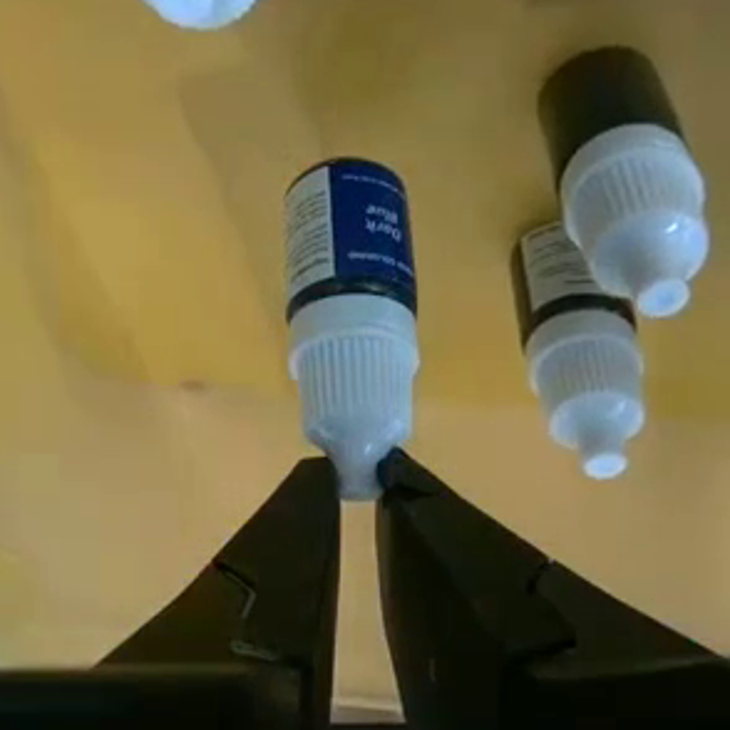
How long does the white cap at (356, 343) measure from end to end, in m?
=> close to 0.026m
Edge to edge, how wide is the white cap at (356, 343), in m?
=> 0.014m
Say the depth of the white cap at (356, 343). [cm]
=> I'd say 10.4cm.
